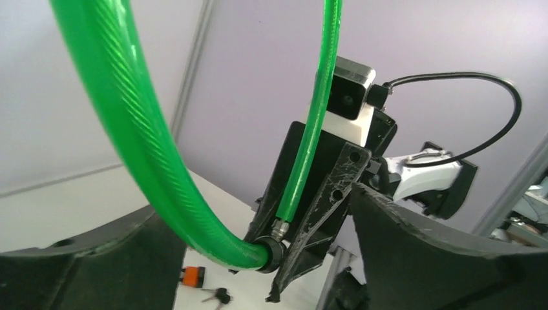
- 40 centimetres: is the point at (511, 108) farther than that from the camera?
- yes
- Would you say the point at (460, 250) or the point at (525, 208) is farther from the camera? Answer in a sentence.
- Of the point at (460, 250) and the point at (525, 208), the camera is farther from the point at (525, 208).
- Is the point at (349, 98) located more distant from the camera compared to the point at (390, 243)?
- yes
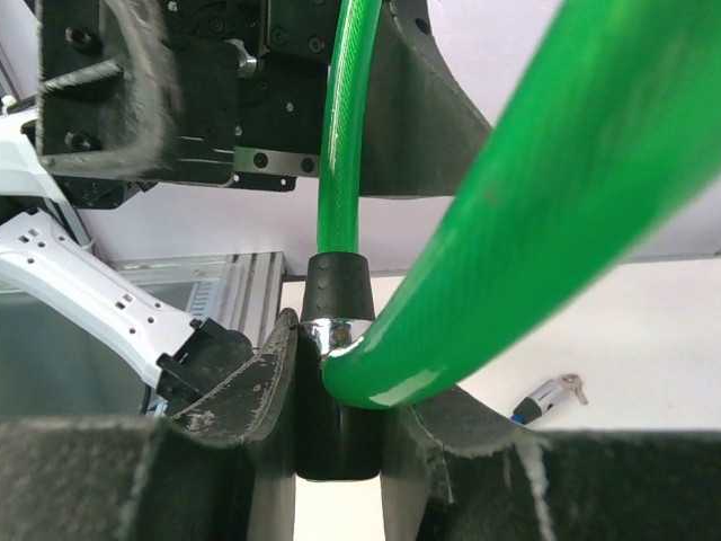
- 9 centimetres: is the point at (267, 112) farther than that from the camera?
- yes
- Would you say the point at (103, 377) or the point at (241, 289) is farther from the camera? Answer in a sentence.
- Of the point at (103, 377) and the point at (241, 289), the camera is farther from the point at (241, 289).
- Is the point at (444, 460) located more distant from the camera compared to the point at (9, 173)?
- no
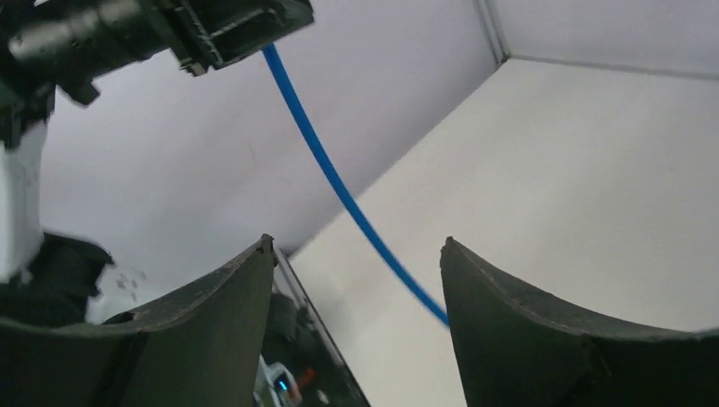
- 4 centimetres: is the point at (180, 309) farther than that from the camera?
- yes
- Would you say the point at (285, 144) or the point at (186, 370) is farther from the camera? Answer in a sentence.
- Of the point at (285, 144) and the point at (186, 370), the camera is farther from the point at (285, 144).
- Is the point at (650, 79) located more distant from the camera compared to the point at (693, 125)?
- yes
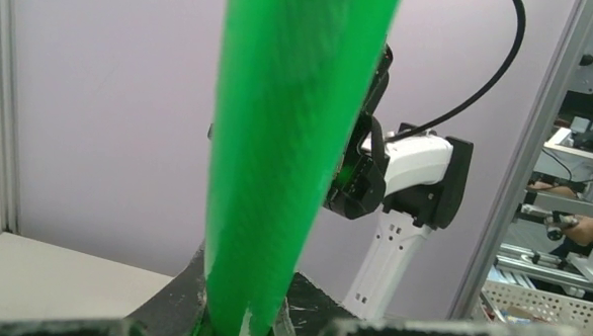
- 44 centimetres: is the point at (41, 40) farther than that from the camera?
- yes
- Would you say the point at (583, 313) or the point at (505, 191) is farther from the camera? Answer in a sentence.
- Of the point at (583, 313) and the point at (505, 191), the camera is farther from the point at (583, 313).
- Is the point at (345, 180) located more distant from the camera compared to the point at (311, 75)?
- yes
